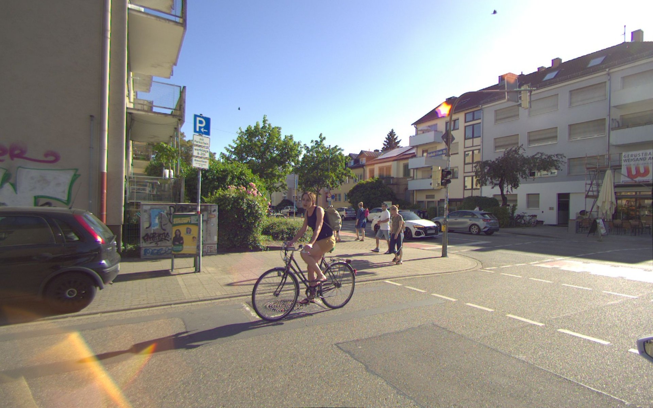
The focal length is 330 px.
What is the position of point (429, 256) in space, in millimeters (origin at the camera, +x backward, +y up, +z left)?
(-10559, -1515, -3165)

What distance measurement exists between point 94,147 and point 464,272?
31.8 feet

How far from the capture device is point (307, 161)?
44.6 meters

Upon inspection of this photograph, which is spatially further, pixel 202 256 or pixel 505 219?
pixel 505 219

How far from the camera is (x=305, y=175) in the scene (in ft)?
137

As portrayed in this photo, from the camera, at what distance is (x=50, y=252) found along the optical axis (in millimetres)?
4617

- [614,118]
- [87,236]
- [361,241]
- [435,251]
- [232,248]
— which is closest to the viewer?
[87,236]

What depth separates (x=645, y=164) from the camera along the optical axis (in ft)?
73.8

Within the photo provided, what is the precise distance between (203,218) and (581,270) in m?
10.1

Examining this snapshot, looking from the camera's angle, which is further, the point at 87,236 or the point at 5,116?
the point at 5,116

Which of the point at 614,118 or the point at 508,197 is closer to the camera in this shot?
the point at 614,118

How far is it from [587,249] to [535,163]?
15338 mm

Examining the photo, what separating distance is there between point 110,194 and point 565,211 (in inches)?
1301

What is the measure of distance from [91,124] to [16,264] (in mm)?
5158

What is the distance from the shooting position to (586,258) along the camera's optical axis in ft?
34.1

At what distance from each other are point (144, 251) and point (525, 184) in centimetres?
3305

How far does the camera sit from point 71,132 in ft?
27.1

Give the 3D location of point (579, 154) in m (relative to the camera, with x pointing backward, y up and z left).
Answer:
(-28.18, 4.17, -21.04)

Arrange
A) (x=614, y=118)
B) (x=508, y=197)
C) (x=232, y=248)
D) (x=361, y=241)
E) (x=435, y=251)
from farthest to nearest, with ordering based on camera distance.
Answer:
(x=508, y=197) → (x=614, y=118) → (x=361, y=241) → (x=435, y=251) → (x=232, y=248)

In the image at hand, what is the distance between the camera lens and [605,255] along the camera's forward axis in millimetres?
10821

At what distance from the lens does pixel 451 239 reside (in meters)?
16.1

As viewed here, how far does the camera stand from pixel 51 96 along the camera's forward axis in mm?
8047

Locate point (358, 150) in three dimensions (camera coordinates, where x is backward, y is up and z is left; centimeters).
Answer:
(-5668, 904, -504)
